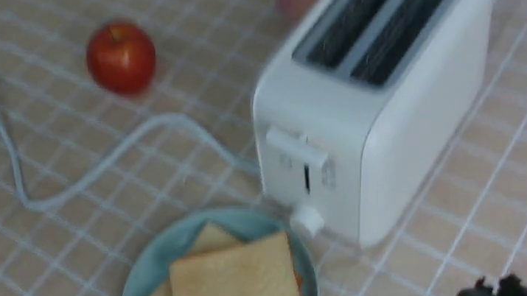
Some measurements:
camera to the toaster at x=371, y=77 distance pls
54.0 cm.
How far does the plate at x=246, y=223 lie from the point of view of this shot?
65.7 cm.
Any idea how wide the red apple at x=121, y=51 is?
7.8 cm.
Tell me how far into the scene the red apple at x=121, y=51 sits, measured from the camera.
75.2 cm.
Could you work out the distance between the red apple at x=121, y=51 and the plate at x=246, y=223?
25.1 cm.
